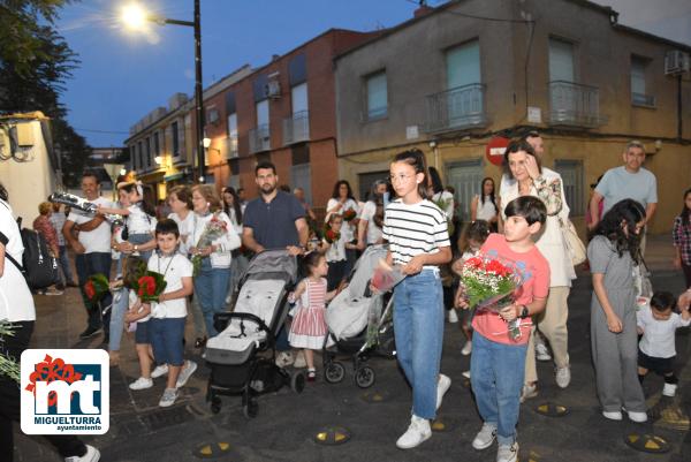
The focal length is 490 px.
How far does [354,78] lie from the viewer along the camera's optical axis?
19062 millimetres

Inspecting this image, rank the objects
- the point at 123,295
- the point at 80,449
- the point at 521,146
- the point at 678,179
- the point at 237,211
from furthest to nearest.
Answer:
the point at 678,179 > the point at 237,211 > the point at 123,295 > the point at 521,146 > the point at 80,449

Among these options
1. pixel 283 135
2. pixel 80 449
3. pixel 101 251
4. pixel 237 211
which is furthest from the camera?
pixel 283 135

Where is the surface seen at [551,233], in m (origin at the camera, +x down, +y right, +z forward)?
(0.02, 1.80, 4.29)

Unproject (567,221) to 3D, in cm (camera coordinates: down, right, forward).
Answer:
(-8, 200, 442)

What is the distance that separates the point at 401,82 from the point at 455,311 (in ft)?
38.1

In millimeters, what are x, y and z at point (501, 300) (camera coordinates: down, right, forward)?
(428, 966, 3031)

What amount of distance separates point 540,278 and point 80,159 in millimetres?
42633

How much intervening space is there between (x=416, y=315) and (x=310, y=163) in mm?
18770

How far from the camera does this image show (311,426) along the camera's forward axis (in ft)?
13.3

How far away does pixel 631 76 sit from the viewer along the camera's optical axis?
57.0ft

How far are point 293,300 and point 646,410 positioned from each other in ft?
10.8

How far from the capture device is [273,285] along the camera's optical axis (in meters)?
4.93

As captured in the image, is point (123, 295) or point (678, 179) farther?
point (678, 179)

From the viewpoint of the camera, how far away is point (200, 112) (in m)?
12.9

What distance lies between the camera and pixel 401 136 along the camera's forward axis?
17.3m

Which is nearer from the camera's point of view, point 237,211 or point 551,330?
point 551,330

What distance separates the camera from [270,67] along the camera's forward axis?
78.4 feet

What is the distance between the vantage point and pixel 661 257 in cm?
1270

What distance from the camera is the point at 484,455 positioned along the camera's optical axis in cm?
350

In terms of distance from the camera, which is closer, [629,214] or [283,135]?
[629,214]

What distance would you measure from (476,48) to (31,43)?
11669 millimetres

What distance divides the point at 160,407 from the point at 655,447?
4.08 metres
